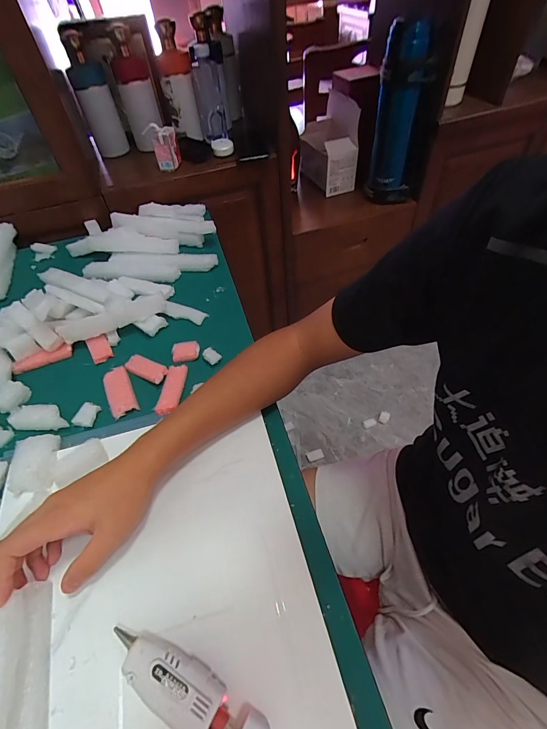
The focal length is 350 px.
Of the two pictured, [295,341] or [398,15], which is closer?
[295,341]

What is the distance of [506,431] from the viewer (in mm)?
257

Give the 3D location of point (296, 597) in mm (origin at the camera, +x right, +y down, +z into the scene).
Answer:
(21, 209, 316)

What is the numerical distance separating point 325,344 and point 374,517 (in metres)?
0.269

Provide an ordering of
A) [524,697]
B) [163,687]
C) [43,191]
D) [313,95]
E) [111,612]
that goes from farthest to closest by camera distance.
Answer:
[313,95]
[43,191]
[524,697]
[111,612]
[163,687]

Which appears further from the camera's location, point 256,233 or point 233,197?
point 256,233

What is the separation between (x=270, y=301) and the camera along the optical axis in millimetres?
1026

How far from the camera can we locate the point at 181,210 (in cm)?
71.6

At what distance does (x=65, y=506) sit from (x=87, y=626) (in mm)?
106

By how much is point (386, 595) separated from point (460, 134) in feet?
3.335

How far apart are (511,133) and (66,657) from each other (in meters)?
1.297

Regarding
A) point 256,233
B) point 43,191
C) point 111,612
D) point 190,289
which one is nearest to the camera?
point 111,612

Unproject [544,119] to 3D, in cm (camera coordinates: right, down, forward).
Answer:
(69.4, -62.5, 89.8)

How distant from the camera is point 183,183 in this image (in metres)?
0.762

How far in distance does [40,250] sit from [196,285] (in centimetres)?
35.4

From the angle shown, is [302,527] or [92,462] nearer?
[302,527]

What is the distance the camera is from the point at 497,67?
0.785 metres

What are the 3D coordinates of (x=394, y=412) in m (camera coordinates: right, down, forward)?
(0.419, 0.165, 1.217)

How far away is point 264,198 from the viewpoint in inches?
32.89

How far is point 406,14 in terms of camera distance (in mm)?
703

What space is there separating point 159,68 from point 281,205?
1.194 ft

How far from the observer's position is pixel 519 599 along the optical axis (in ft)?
1.347

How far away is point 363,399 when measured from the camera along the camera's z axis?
1243mm
